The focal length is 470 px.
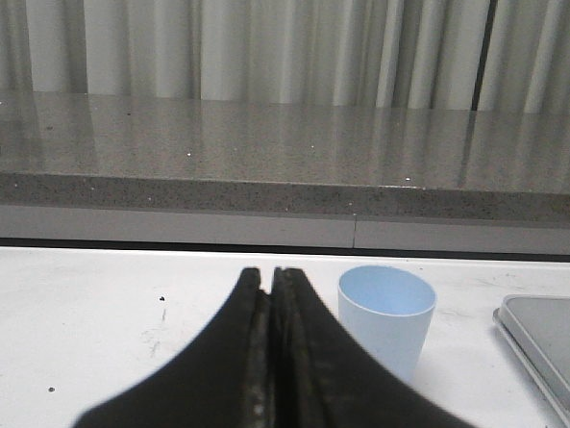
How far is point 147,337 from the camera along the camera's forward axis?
0.435m

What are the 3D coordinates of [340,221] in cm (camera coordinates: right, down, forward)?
(7.1, 1.0, 60.3)

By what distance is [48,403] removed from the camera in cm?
35.5

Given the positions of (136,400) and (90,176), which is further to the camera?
(90,176)

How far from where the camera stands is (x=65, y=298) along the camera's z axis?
1.587ft

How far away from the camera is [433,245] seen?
616 millimetres

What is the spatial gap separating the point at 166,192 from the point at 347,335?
50.9 cm

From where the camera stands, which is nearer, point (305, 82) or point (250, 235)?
point (250, 235)

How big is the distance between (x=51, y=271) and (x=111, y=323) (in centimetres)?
13.4

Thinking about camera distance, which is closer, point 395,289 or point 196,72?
point 395,289

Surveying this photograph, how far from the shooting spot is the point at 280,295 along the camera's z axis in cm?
11.2

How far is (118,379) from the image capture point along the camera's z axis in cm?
38.3

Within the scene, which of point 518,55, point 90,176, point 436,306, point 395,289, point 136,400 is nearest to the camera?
point 136,400

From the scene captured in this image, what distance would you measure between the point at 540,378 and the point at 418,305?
0.348 feet

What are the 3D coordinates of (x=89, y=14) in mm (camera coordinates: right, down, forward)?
(-399, -407, 949)

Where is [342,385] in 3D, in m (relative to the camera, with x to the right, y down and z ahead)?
(0.008, 0.025, 0.071)

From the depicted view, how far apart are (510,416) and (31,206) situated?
1.798 ft

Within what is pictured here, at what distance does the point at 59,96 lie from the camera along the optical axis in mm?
1006

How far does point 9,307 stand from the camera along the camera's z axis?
0.465m

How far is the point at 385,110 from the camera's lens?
1033 mm

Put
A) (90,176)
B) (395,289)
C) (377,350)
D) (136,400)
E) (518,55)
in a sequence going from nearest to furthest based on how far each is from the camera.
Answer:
(136,400), (377,350), (395,289), (90,176), (518,55)

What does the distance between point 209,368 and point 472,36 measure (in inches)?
42.28

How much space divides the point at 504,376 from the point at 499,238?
0.783 feet
